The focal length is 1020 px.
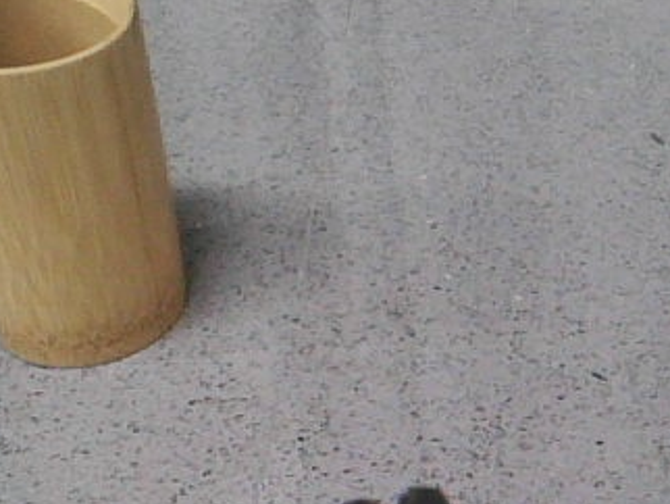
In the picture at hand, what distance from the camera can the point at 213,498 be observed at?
34.7 centimetres

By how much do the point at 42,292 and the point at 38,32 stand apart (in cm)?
9.5

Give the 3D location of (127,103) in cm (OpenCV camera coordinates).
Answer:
(-6.7, -4.8, 33.8)

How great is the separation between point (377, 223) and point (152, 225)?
0.123 m

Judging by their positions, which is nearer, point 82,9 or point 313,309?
point 82,9

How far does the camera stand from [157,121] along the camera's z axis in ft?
1.197

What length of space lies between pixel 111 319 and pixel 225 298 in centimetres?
5.7

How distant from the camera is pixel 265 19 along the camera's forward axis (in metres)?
0.613

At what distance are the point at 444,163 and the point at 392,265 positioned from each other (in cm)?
8.2

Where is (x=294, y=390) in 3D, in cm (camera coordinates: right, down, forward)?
(-1.5, 5.2, 38.4)

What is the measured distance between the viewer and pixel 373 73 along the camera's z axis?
0.564 m

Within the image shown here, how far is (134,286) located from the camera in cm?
37.9

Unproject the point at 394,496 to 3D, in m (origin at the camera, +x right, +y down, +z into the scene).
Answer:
(0.020, 0.083, 0.346)

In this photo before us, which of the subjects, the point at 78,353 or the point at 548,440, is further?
the point at 78,353

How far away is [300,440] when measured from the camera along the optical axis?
0.365 meters

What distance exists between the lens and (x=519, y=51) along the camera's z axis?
0.581 metres

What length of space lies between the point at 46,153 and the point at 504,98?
285 mm

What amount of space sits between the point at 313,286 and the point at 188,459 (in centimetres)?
10.0

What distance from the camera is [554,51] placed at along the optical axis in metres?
0.580

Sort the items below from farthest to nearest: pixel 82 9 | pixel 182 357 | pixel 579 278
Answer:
pixel 579 278
pixel 182 357
pixel 82 9

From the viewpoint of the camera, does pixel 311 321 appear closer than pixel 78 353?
No

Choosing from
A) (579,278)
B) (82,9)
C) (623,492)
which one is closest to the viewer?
(623,492)

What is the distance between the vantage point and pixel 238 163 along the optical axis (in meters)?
0.502
